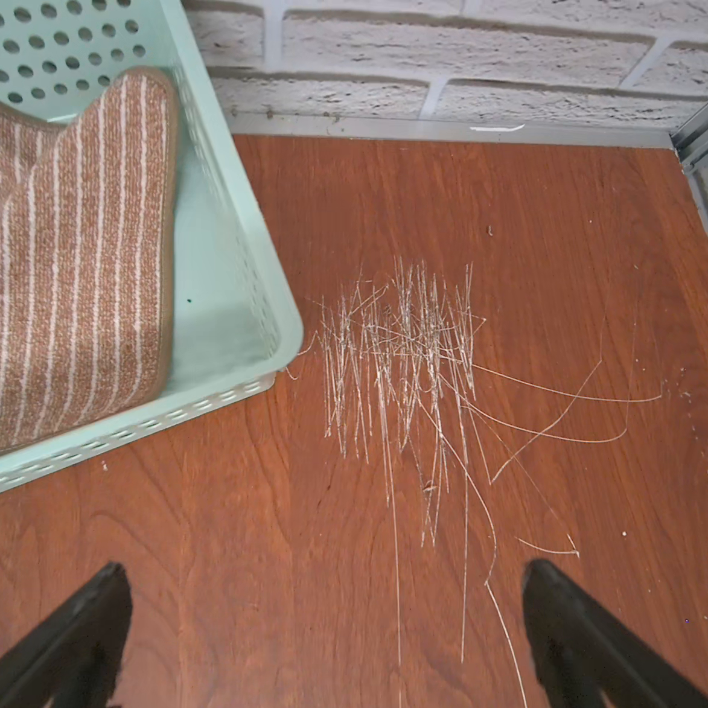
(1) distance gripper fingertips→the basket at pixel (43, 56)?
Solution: 333 mm.
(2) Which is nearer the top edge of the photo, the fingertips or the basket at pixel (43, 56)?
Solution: The basket at pixel (43, 56).
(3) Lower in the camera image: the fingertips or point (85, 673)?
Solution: Point (85, 673).
